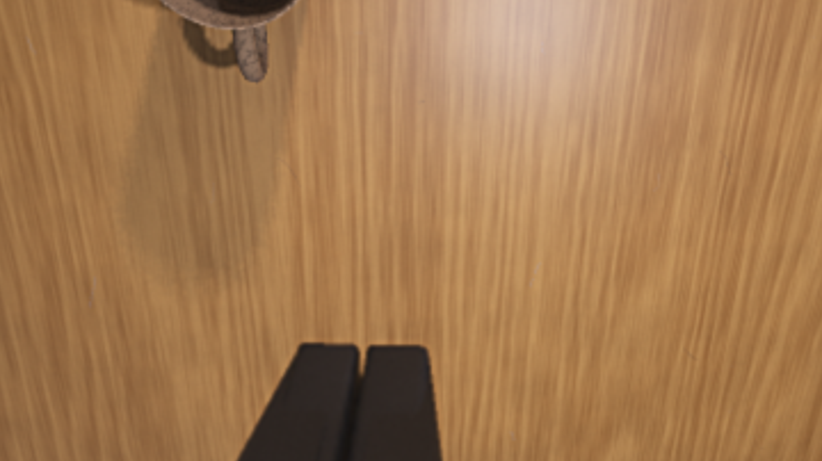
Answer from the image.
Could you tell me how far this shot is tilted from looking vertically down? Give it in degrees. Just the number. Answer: 22
